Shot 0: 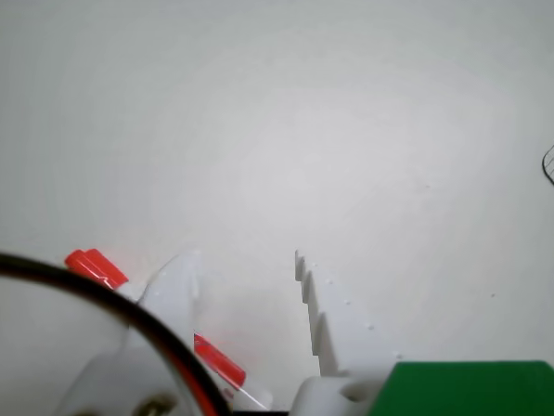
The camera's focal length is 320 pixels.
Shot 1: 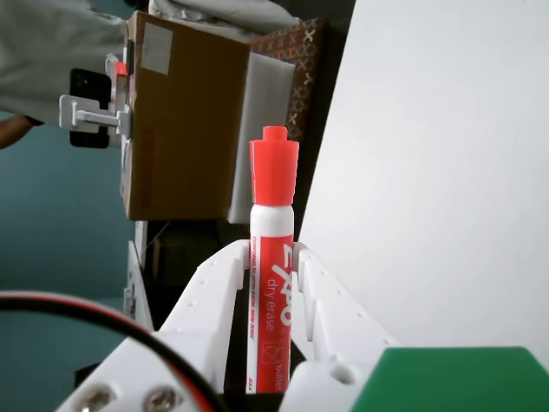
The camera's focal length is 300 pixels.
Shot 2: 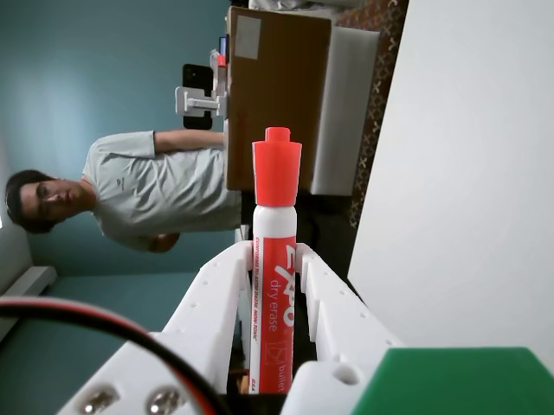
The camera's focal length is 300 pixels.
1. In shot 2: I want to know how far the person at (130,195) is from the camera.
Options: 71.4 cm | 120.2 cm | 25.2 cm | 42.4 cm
120.2 cm
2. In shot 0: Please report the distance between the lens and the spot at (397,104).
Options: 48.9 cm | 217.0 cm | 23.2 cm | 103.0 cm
23.2 cm
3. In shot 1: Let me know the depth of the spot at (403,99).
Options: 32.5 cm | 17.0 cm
32.5 cm
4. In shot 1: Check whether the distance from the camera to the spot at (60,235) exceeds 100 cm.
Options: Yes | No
Yes
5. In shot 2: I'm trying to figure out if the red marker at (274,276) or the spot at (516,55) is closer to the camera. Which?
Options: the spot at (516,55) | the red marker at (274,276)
the red marker at (274,276)
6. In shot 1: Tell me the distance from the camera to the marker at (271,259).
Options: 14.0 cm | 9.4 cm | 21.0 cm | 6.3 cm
14.0 cm
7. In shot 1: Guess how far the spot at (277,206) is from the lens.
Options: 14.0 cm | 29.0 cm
14.0 cm
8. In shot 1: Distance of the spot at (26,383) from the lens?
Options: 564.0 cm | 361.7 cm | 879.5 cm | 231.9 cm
231.9 cm
